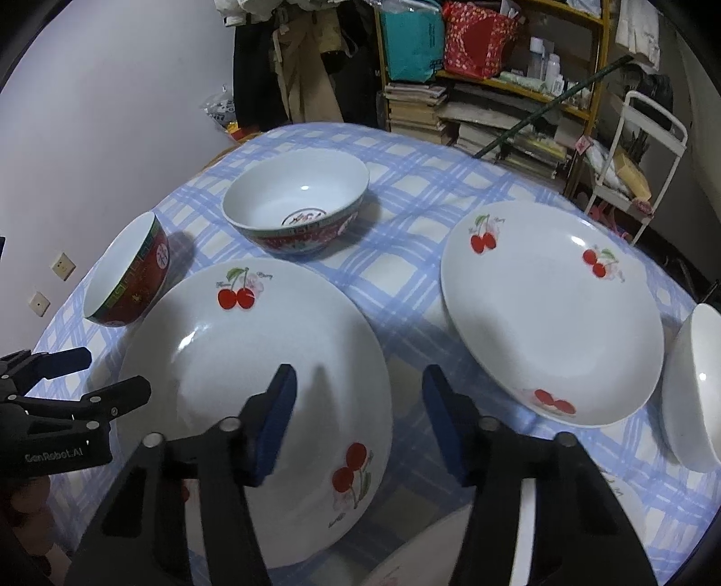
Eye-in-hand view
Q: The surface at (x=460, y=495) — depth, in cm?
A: 11.2 cm
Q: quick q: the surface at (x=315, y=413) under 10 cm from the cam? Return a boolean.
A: false
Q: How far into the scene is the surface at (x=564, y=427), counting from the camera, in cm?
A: 11.9 cm
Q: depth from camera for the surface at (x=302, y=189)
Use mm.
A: 236 mm
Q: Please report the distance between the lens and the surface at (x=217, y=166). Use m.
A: 0.361 m
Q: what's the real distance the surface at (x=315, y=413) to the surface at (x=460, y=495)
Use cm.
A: 9.3 cm
